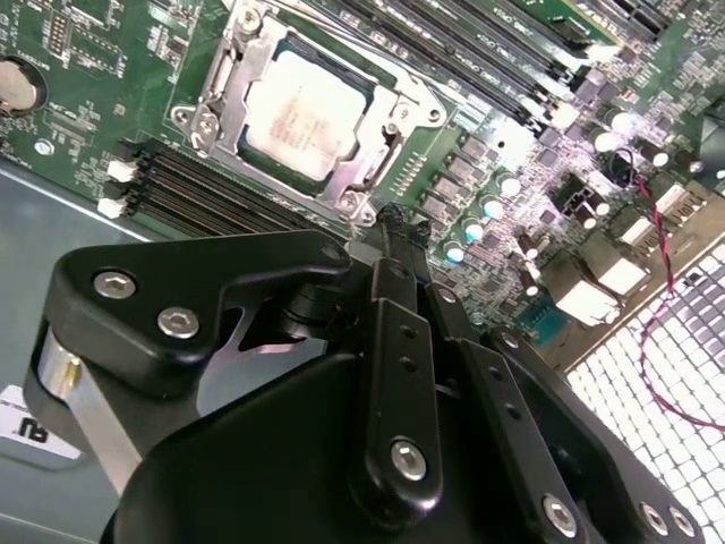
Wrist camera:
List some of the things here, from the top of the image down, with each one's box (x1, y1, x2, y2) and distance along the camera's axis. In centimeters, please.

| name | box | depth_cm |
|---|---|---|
| green motherboard | [0, 0, 725, 346] | 19.1 |
| black RAM slot | [342, 0, 530, 122] | 17.5 |
| black RAM slot | [385, 0, 548, 101] | 17.8 |
| black RAM slot | [441, 0, 566, 74] | 17.2 |
| black RAM slot | [502, 0, 582, 57] | 16.6 |
| cylindrical capacitor | [603, 107, 634, 134] | 17.9 |
| cylindrical capacitor | [588, 126, 619, 153] | 18.3 |
| cylindrical capacitor | [636, 139, 669, 168] | 18.9 |
| cylindrical capacitor | [673, 150, 705, 173] | 18.7 |
| cylindrical capacitor | [495, 171, 521, 198] | 19.6 |
| cylindrical capacitor | [586, 192, 611, 216] | 19.5 |
| cylindrical capacitor | [479, 195, 504, 220] | 20.2 |
| cylindrical capacitor | [574, 204, 597, 230] | 20.1 |
| cylindrical capacitor | [461, 216, 484, 243] | 20.8 |
| cylindrical capacitor | [517, 233, 539, 260] | 20.9 |
| cylindrical capacitor | [444, 240, 466, 264] | 21.5 |
| cylindrical capacitor | [519, 269, 539, 297] | 22.0 |

